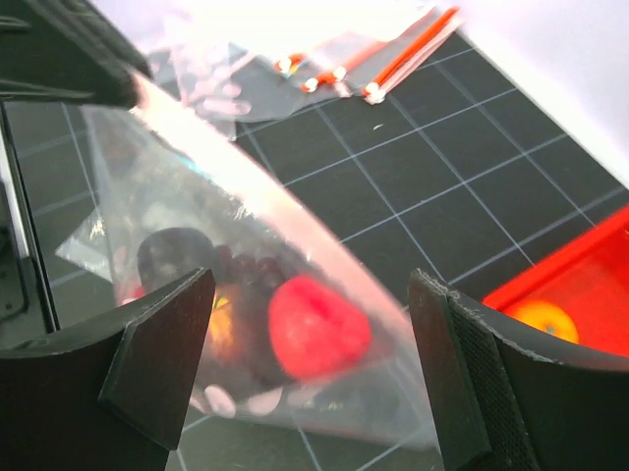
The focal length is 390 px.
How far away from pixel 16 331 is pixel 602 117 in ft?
2.504

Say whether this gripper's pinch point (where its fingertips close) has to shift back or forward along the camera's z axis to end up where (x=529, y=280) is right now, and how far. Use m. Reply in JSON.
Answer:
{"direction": "forward", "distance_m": 0.212}

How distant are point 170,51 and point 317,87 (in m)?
0.244

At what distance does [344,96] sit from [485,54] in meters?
0.257

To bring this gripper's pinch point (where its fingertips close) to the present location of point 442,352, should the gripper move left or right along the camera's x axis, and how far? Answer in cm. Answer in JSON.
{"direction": "right", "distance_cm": 3.9}

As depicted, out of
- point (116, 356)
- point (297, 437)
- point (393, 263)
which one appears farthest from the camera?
point (393, 263)

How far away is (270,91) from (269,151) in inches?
4.30

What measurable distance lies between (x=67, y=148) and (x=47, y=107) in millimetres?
91

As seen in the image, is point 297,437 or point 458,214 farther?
point 458,214

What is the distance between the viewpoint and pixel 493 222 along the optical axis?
47.9 centimetres

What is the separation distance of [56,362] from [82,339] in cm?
1.8

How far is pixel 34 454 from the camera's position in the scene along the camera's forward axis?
61mm

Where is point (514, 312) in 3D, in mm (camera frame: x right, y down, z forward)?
(192, 75, 370)

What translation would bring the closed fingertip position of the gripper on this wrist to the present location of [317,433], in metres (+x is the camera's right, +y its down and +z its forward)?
(0.005, 0.172, 0.217)

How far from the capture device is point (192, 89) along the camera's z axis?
1.844 ft

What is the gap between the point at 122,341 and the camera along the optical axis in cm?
8.1

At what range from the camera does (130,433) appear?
85mm

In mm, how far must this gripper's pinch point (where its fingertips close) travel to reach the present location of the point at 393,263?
315

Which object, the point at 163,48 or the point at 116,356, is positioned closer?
the point at 116,356

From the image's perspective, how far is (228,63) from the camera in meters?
0.591

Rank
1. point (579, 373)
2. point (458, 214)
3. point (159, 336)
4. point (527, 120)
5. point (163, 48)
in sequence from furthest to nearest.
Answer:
1. point (163, 48)
2. point (527, 120)
3. point (458, 214)
4. point (159, 336)
5. point (579, 373)

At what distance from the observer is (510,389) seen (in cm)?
7.2

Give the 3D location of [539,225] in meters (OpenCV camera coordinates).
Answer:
(0.279, -0.012, 0.478)

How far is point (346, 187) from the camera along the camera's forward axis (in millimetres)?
497

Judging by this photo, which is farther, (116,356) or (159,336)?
(159,336)

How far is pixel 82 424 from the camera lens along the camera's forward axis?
68 millimetres

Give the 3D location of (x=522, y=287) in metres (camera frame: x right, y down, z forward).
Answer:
(0.194, 0.049, 0.359)
